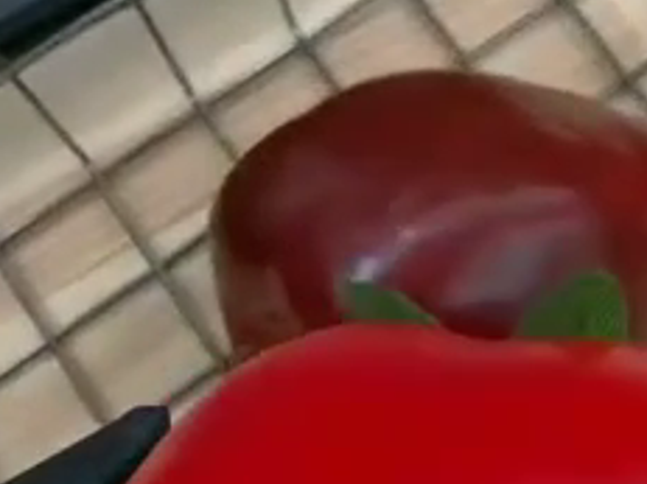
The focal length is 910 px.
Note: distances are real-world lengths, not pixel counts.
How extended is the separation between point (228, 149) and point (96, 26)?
44mm

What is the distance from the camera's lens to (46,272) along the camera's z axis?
209 mm

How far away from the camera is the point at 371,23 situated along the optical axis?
0.218 m

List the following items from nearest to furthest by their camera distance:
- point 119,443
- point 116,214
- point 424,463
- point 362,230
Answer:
point 424,463 < point 119,443 < point 362,230 < point 116,214

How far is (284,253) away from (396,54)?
0.094 metres

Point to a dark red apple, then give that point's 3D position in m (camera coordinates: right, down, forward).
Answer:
(457, 194), at (0.020, -0.007, 0.133)

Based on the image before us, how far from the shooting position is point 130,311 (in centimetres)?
20.6

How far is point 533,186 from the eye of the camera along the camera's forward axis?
13.3 centimetres

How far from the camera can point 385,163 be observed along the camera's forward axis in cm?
13.8

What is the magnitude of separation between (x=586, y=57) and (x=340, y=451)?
17.3cm

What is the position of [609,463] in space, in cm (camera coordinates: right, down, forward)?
(1.9, 1.5, 6.0)

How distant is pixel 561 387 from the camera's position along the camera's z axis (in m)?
0.066

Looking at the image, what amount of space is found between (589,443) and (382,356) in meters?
0.018

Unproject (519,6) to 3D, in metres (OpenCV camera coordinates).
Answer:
(0.047, -0.056, 0.218)

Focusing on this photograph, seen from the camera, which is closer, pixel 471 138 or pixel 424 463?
pixel 424 463

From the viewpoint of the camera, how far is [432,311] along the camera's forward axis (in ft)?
0.417

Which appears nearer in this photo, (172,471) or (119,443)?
(172,471)

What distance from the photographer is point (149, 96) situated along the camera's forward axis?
21.7cm
